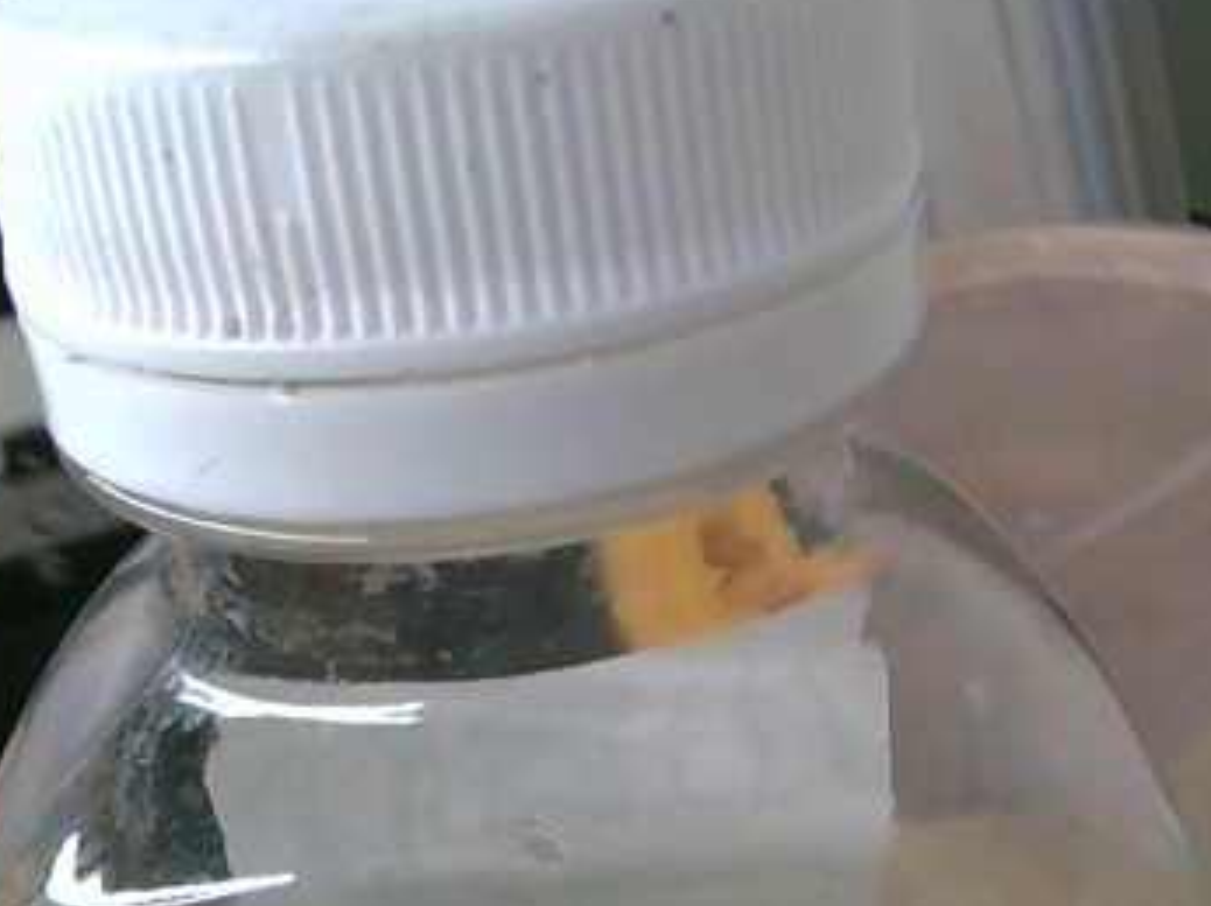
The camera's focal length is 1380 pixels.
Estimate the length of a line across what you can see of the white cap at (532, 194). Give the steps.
Actual size ≈ 4.4 cm
Edge pixels: (4, 255), (915, 151)
Size in the image = sqrt((915 - 4)^2 + (255 - 151)^2) = 917 px
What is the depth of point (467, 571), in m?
0.064
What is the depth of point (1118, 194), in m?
0.828
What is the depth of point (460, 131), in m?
0.055
